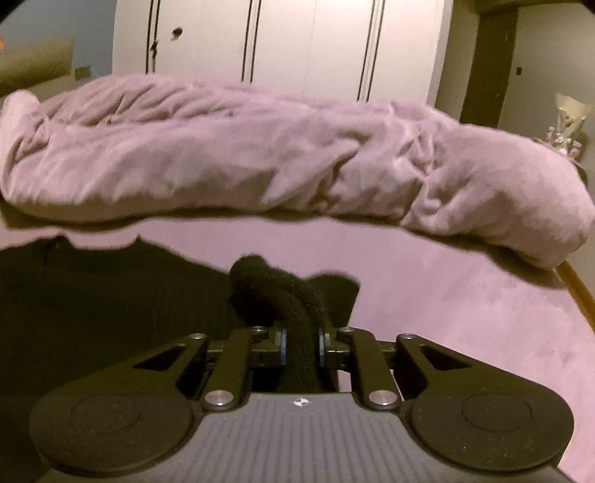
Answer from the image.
Relative to the spot at (x=97, y=304), how far back does the spot at (x=456, y=235) sit? 7 in
Along the viewing direction, how far away is the spot at (x=240, y=222)? 14 in
Let me know the depth of the spot at (x=520, y=131). 68 in
What's the distance to the spot at (x=283, y=39) from the camera position? 56 in
What's the camera depth reading for the spot at (x=346, y=91)? 63 in
So how far away from us is the spot at (x=417, y=418) in this picture? 2 in
I'm wondering how far the spot at (x=97, y=304) is from the spot at (x=283, y=39). 74 in
